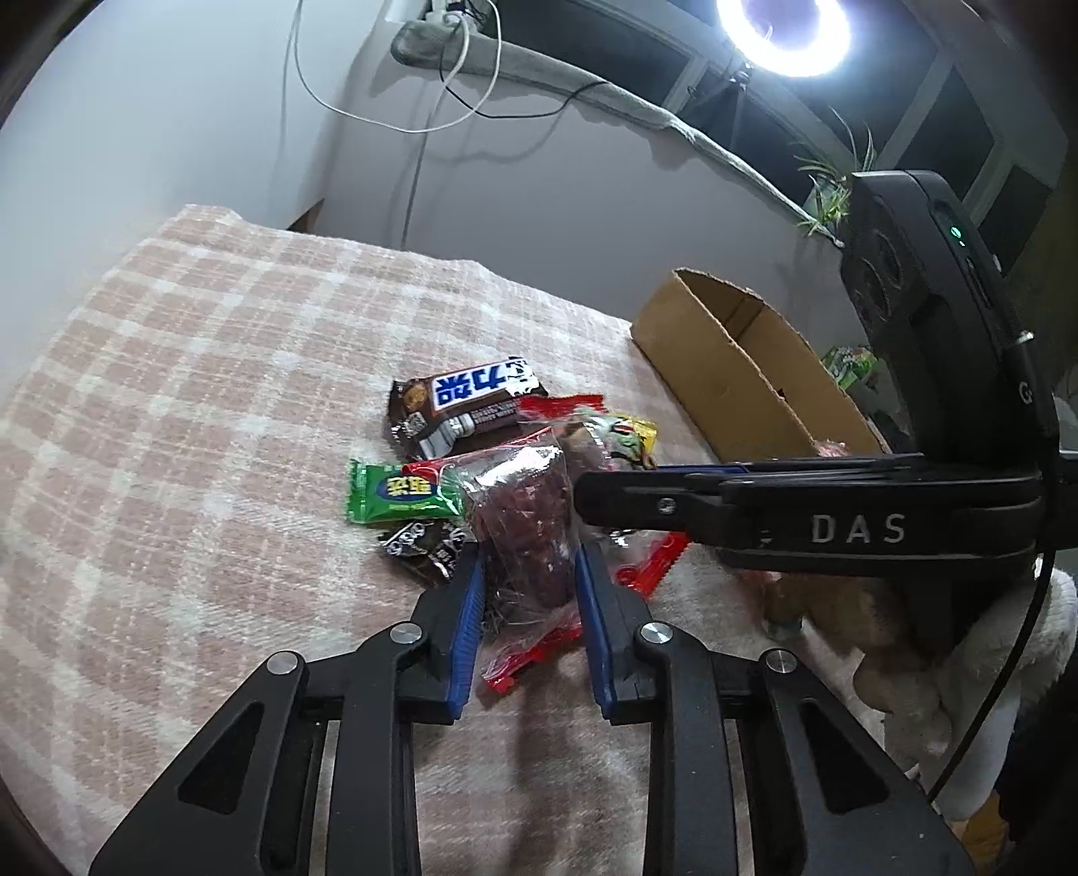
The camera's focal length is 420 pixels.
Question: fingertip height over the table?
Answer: 18 millimeters

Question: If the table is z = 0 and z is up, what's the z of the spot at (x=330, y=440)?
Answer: 0 millimeters

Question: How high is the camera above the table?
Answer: 131 millimeters

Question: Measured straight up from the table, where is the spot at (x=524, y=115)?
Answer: 90 millimeters

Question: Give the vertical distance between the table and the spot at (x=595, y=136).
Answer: 102 millimeters

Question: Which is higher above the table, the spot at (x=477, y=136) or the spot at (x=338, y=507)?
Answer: the spot at (x=477, y=136)

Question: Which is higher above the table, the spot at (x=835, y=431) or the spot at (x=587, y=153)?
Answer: the spot at (x=587, y=153)

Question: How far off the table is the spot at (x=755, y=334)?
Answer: 34 millimeters

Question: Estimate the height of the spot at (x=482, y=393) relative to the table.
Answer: 16 millimeters

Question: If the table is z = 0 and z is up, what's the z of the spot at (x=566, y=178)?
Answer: 17 millimeters

